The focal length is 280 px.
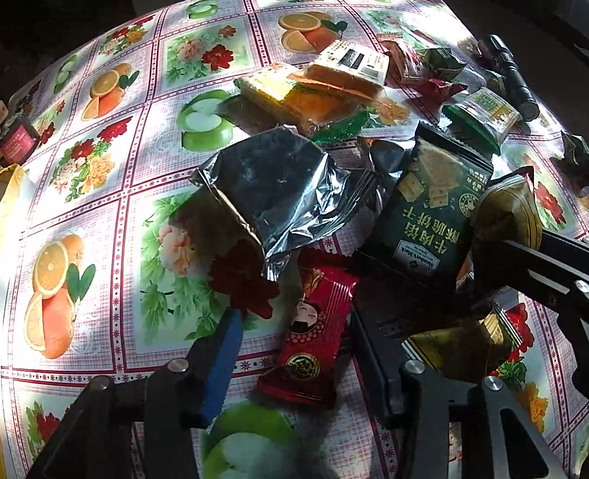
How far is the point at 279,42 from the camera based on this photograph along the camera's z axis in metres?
0.238

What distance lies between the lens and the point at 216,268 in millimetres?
138

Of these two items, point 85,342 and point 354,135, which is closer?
point 85,342

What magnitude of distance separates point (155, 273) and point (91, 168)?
0.438 feet

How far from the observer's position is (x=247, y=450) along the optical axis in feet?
0.311

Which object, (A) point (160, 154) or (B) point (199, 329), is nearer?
(B) point (199, 329)

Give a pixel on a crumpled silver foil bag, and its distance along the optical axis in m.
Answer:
(271,192), 0.130 m

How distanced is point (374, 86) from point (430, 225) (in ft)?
0.349

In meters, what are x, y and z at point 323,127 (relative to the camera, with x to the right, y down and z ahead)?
(0.018, -0.070, 0.163)

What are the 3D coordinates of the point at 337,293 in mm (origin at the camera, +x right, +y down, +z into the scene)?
(19, 23, 116)

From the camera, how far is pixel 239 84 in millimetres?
197

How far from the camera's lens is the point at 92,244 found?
147 millimetres

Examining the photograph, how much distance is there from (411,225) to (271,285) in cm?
7.3

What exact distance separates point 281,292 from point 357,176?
0.073 metres

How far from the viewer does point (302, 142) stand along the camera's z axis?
0.477ft

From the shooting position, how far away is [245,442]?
0.097m

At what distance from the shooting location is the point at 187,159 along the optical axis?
17.5 cm

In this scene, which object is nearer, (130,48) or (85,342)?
(85,342)
